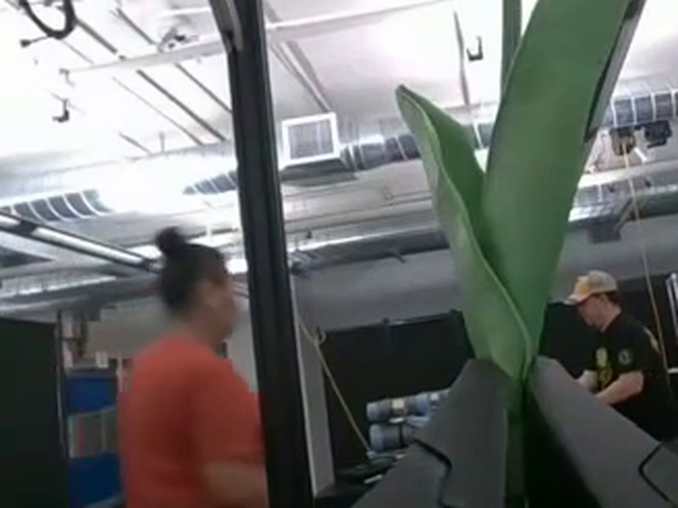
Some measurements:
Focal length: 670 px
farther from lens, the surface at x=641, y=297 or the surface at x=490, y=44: The surface at x=641, y=297.
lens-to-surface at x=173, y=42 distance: 11.0ft.
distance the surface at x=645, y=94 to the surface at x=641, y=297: 4.3ft.
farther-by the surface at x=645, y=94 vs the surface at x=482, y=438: 12.5ft.
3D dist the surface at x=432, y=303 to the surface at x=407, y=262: 1.2ft.
